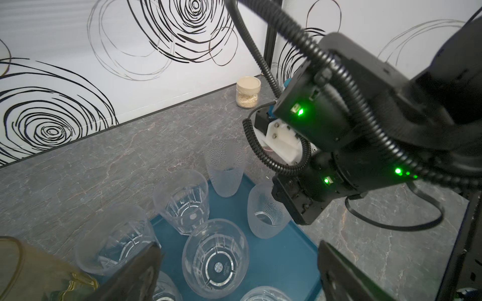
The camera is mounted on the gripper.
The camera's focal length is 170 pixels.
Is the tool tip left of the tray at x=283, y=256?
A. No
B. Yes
B. Yes
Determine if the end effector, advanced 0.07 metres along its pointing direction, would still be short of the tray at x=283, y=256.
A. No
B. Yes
B. Yes
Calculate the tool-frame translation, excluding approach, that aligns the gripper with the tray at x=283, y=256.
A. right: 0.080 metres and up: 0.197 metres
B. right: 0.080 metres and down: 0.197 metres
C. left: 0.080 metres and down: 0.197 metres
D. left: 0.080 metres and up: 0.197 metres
B. right: 0.080 metres and down: 0.197 metres
